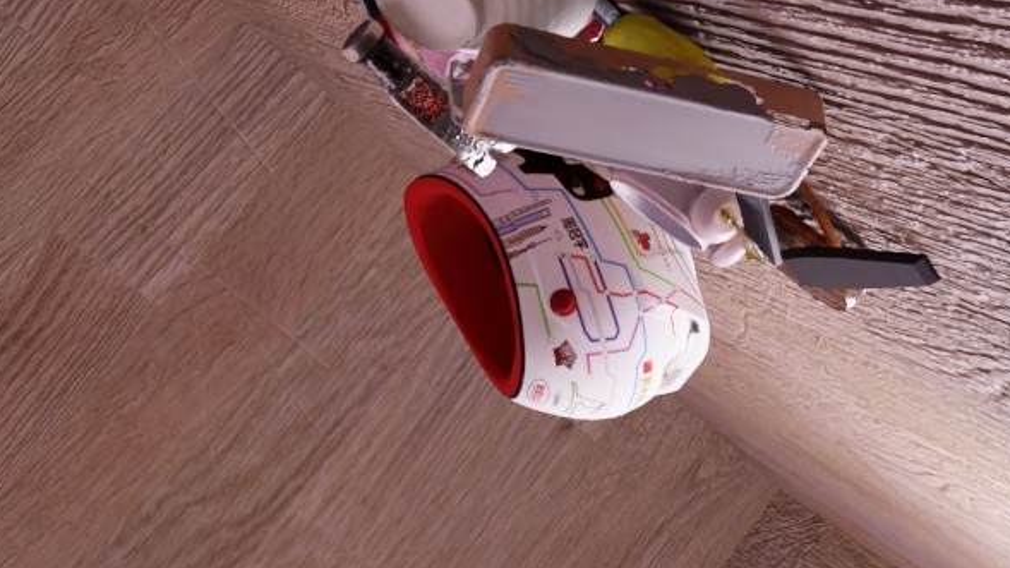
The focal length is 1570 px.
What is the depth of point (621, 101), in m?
0.92
